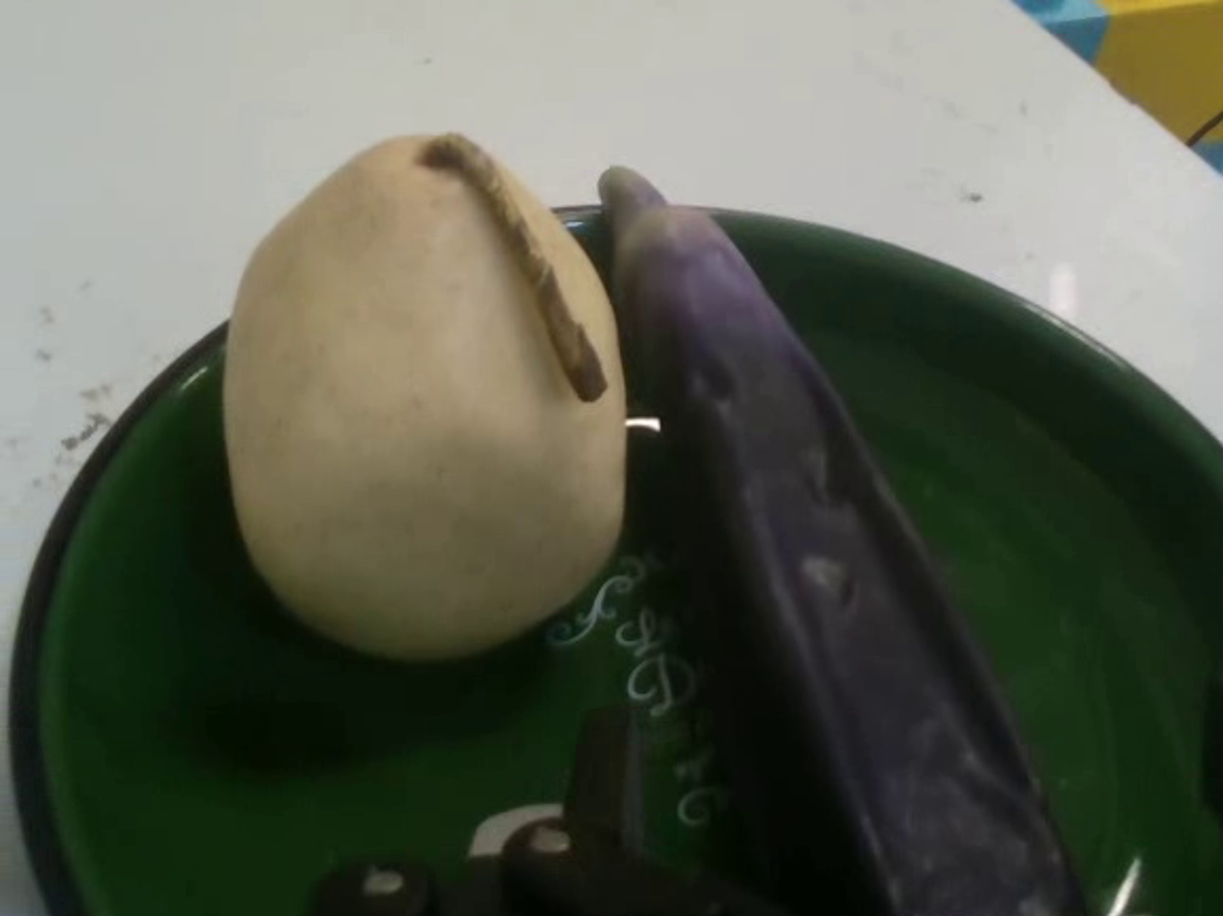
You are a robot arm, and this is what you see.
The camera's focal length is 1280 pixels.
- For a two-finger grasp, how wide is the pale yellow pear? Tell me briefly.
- That'd be about 6.2 cm.
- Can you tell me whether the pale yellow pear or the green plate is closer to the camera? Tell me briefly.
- The pale yellow pear is the nearer one.
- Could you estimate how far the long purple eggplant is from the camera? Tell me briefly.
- Its depth is about 21.2 cm.
